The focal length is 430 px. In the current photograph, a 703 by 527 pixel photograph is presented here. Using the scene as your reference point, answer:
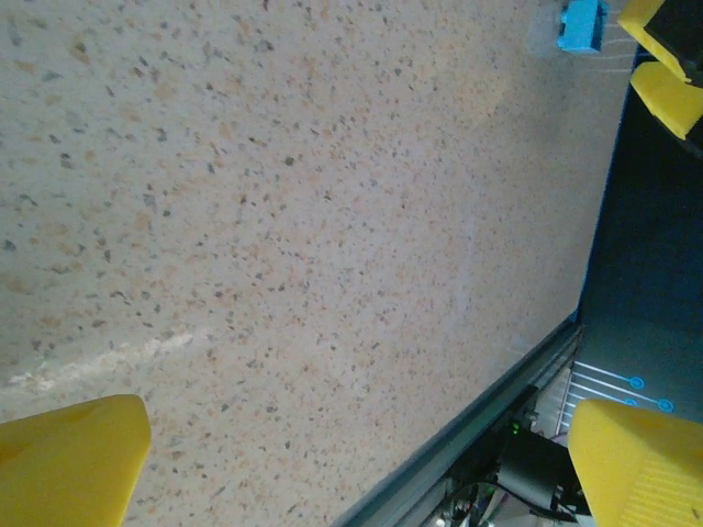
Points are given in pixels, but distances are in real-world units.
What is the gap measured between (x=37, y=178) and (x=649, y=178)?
67.9cm

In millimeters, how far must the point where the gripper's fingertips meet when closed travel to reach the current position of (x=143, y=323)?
71

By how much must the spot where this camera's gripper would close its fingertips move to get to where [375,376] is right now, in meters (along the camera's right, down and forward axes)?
(0.011, 0.026, 0.134)

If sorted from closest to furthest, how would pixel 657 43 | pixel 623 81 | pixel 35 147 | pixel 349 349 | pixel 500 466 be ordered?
pixel 35 147 → pixel 349 349 → pixel 657 43 → pixel 500 466 → pixel 623 81

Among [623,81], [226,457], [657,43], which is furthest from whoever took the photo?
[623,81]

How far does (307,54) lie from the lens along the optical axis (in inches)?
5.70

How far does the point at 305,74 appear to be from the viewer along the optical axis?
0.146 m

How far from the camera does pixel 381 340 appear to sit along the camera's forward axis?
0.734 feet

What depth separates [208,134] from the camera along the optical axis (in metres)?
0.125

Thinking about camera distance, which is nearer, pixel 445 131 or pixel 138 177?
pixel 138 177

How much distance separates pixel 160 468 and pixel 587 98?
452 mm

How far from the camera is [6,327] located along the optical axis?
98mm

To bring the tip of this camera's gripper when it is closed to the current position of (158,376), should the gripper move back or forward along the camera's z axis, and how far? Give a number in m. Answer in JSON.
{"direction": "forward", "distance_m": 0.038}

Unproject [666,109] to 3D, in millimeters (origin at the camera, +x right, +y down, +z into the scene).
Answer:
(227, -111, 304)

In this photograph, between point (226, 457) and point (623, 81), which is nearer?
point (226, 457)

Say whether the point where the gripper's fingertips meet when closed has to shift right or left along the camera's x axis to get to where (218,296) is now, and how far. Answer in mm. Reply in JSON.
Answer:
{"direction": "left", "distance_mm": 45}

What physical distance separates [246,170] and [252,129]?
13 millimetres

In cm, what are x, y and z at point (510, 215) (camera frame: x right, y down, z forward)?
(12.0, -3.6, 32.2)

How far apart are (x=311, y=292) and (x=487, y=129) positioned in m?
0.161

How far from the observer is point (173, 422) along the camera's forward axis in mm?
139

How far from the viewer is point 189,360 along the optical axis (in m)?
0.138

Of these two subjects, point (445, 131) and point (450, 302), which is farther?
point (450, 302)

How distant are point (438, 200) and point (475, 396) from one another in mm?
199

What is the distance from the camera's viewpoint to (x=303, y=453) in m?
0.196

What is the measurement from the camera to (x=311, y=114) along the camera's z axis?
0.501 feet

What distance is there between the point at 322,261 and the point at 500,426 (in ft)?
1.091

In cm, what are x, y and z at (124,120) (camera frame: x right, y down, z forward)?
(-5.7, -3.6, 10.7)
